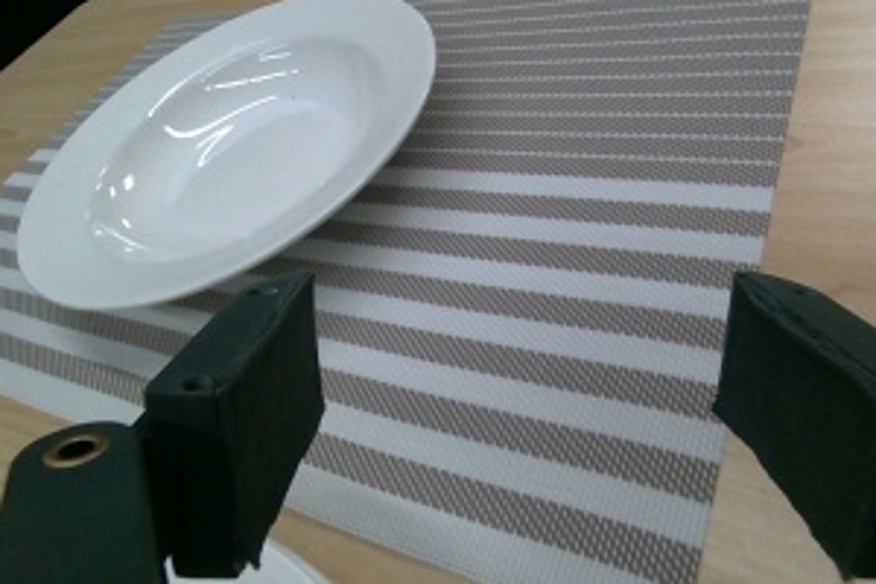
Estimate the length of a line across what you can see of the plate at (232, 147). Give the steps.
Actual size: about 20.4 cm
Opposite edges: (29, 282), (422, 20)
Size in pixels = sqrt((422 - 29)^2 + (282 - 20)^2) = 472 px
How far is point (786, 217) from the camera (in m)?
0.210
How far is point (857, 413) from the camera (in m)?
0.071
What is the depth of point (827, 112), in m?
0.230
